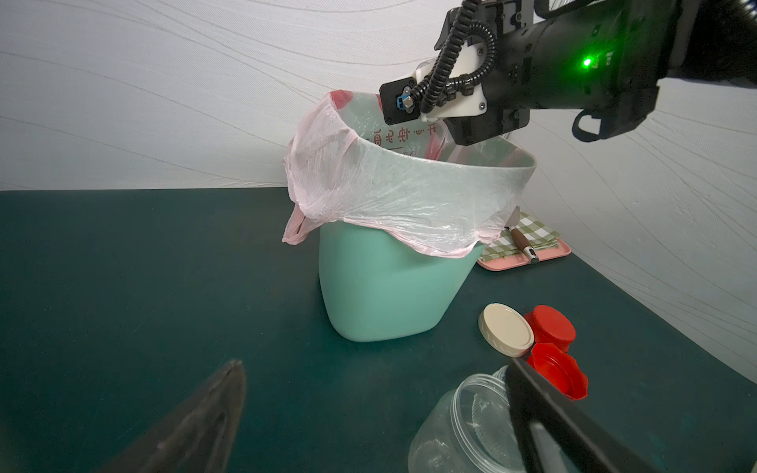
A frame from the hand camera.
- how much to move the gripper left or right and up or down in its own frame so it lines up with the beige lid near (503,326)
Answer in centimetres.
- Shift 20 cm right and 23 cm down.
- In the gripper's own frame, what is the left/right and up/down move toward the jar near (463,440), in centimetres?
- Move the gripper 7 cm right and 13 cm down.
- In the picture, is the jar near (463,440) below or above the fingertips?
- In the picture, the jar near (463,440) is below the fingertips.
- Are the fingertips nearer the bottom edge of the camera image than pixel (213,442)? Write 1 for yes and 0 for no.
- 0.
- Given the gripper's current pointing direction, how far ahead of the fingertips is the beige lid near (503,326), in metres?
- That'd be 0.24 m.
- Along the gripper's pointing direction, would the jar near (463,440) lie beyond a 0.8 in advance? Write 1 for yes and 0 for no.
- 1
